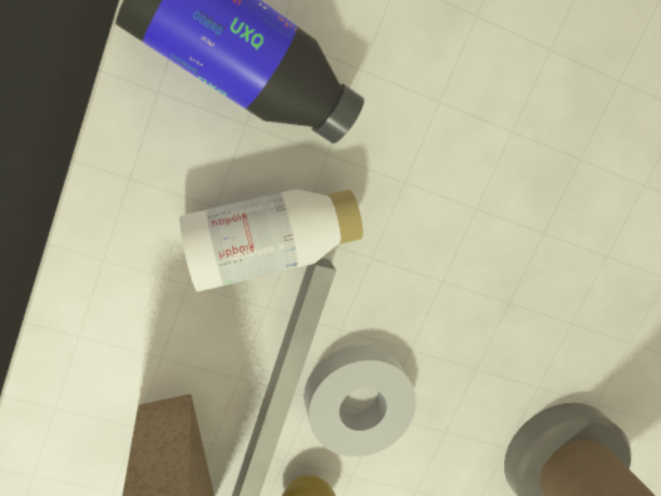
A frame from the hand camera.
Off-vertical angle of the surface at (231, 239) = 65 deg
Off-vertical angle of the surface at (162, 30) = 53 deg
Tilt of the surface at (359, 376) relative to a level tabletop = 0 deg
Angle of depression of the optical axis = 67 deg
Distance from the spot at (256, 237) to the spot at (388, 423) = 168 mm
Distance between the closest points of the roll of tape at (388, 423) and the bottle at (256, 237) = 76 mm
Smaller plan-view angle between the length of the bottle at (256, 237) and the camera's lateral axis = 10 deg
